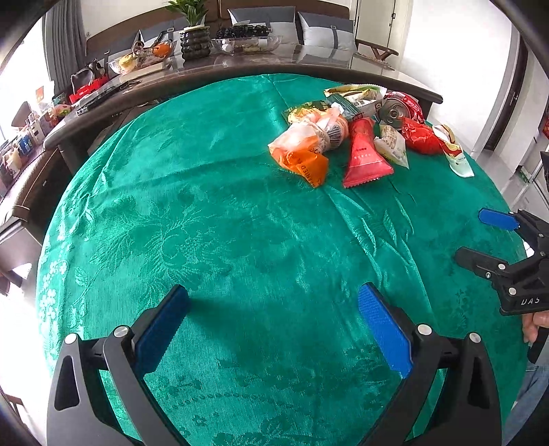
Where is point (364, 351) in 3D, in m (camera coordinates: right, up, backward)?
(0.048, -0.065, -0.091)

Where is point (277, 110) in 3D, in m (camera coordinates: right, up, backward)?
(0.005, 0.158, -0.247)

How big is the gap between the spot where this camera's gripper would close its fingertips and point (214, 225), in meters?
0.06

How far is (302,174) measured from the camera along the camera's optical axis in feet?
0.49

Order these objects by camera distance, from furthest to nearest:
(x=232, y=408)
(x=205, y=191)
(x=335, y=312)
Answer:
(x=205, y=191)
(x=335, y=312)
(x=232, y=408)

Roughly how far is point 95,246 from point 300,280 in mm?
158

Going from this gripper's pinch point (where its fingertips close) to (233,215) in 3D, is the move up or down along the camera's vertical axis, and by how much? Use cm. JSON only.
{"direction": "up", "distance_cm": 4.5}

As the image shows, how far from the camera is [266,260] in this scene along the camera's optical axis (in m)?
0.12

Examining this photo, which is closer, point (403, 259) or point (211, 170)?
point (403, 259)

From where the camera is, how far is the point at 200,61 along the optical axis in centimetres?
43.9

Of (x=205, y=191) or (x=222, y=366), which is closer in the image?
(x=222, y=366)

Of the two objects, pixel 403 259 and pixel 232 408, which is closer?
pixel 232 408

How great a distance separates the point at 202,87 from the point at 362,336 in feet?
1.51

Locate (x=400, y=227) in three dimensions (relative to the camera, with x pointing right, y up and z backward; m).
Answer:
(0.098, 0.002, -0.142)

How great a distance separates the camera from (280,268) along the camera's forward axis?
0.400ft

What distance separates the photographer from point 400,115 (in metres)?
0.23

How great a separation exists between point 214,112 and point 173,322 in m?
0.27

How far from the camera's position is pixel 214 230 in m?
0.14

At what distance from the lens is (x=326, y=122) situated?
0.563 feet

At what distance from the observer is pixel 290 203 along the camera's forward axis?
0.496ft

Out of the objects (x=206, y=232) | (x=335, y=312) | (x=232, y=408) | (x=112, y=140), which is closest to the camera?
(x=232, y=408)

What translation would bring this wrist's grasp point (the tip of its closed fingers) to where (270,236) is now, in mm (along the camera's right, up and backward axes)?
(-2, 30, -4)

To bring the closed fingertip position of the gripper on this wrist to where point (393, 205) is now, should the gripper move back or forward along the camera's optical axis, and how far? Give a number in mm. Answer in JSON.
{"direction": "forward", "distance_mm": 26}

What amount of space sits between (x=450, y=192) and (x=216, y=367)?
275 millimetres

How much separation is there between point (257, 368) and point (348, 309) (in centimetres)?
5.8

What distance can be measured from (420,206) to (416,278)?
80 mm

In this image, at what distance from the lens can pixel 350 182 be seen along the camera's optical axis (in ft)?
0.53
